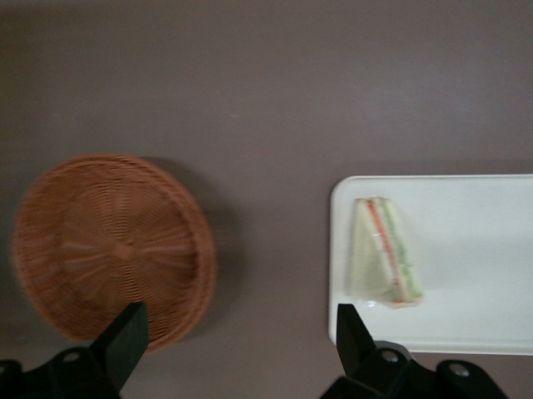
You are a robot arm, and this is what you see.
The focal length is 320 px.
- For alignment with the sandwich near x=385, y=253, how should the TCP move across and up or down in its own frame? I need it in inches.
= right by 6.3 and down by 2.0
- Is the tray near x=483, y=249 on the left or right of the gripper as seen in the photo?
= right
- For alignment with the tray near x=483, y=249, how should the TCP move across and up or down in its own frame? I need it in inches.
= right by 12.5 and down by 2.4
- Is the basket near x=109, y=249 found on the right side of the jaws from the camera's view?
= No
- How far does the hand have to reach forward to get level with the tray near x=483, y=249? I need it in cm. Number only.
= 28.3
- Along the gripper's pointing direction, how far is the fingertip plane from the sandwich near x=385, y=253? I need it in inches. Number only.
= 9.2
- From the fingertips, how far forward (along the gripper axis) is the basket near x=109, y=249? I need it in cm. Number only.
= 31.8
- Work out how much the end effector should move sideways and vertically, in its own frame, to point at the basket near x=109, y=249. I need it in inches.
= left by 9.0 and down by 2.8
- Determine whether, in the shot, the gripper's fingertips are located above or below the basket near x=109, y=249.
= Below
